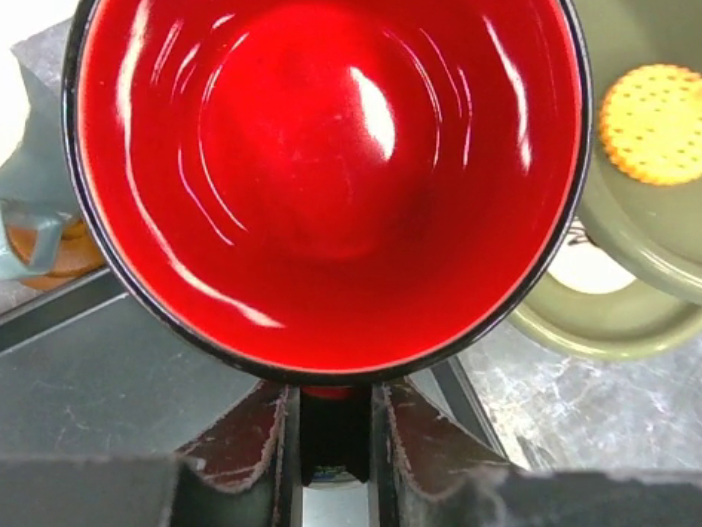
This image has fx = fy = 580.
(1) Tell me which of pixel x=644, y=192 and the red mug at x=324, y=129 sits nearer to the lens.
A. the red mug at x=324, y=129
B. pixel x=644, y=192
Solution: A
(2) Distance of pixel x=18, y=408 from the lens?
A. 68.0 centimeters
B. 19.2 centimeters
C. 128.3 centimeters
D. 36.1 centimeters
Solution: D
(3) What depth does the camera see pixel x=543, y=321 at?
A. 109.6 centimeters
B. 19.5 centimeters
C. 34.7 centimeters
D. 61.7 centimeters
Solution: C
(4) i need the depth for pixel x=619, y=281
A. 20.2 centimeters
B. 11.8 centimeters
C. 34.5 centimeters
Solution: C
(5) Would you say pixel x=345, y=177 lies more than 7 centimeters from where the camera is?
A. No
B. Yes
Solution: B
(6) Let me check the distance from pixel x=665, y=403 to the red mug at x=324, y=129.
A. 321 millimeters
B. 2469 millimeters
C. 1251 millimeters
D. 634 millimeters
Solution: A
